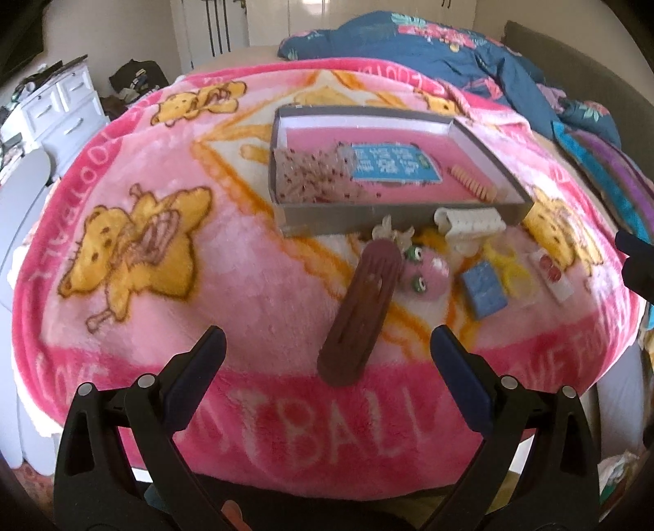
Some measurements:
[request] Please report the distance between the lens and point (444, 123). Roughly is fine. Use a full sentence.
[reply] Point (444, 123) appears at a camera distance of 36 cm.
[request] camera to the brown hair clip at (360, 311) distance pls
Roughly is fine. Use a full sentence.
[reply] The depth of the brown hair clip at (360, 311) is 17 cm.
[request] Which has the larger distance to the camera, the pink bear blanket at (164, 286) or the blue card at (395, 163)? Use a full sentence.
[reply] Between the pink bear blanket at (164, 286) and the blue card at (395, 163), the greater distance from the camera belongs to the blue card.
[request] camera to the shallow grey box at (393, 213) distance pls
Roughly is fine. Use a full sentence.
[reply] Relative to the camera, the shallow grey box at (393, 213) sits at a depth of 21 cm.
[request] depth from camera for the small orange clip at (474, 184)
Roughly is fine. Use a full sentence.
[reply] Seen from the camera, the small orange clip at (474, 184) lies at a depth of 27 cm.
[request] Depth of point (415, 156) minus depth of point (340, 284)? Roughly is fine. Use a full sentence.
[reply] Depth-wise, point (415, 156) exceeds point (340, 284) by 11 cm.
